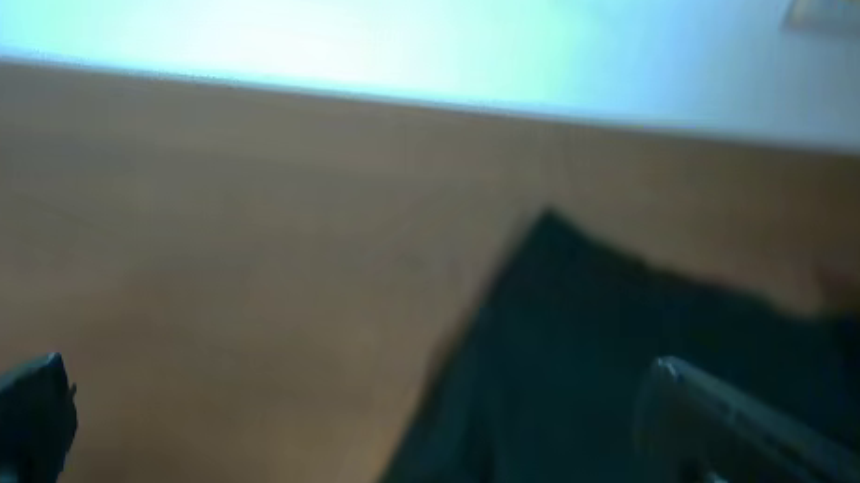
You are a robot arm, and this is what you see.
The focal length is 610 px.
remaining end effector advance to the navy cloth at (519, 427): 18.9 cm
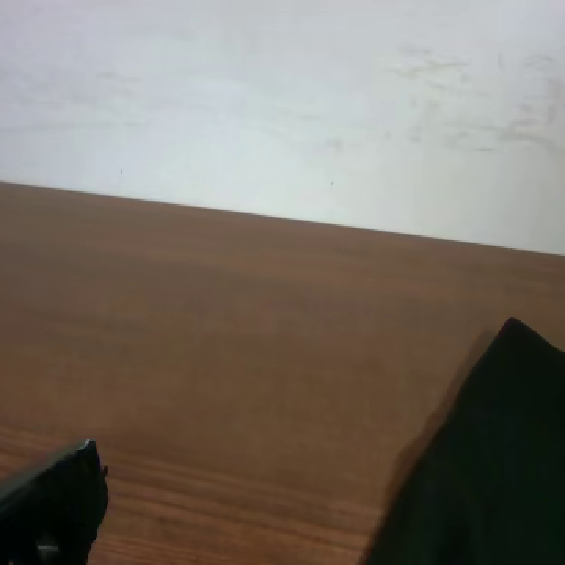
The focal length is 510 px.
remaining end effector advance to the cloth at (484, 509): 12.7 cm
